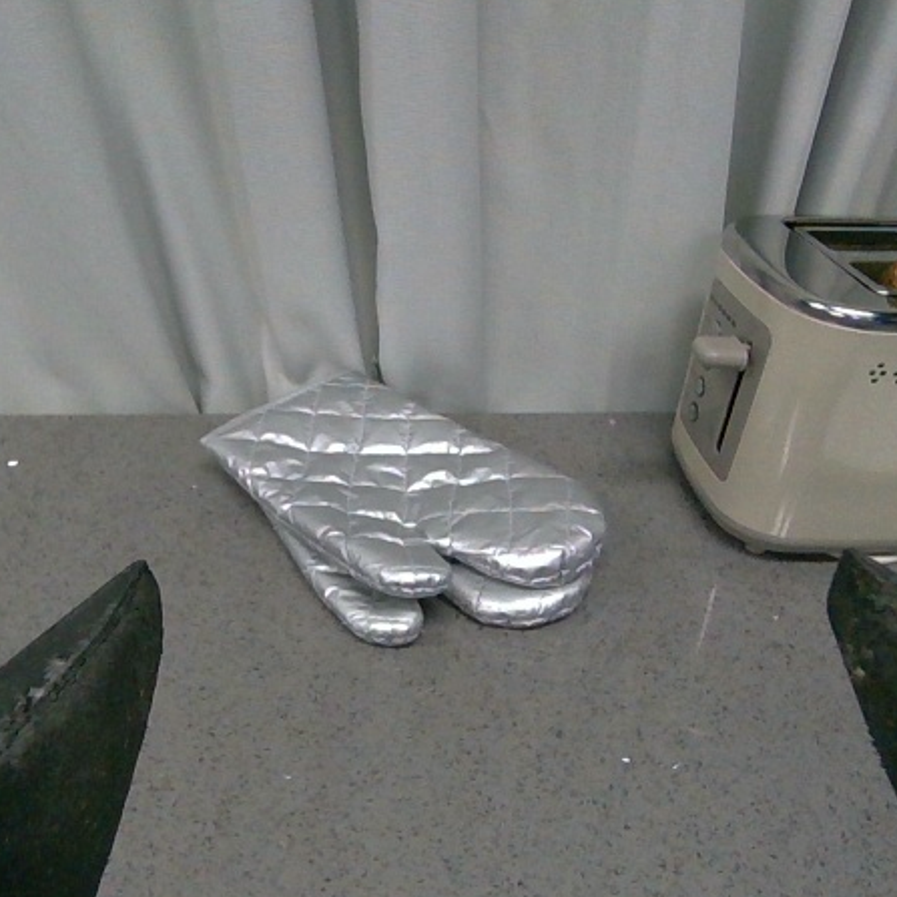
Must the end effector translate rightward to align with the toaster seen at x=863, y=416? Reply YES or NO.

YES

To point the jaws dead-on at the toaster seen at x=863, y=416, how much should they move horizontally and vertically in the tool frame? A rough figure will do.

Right 25cm, down 16cm

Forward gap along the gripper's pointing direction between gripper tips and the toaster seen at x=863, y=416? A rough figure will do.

About 33cm

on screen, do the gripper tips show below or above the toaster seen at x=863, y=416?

Below

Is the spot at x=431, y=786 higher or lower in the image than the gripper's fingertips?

Lower

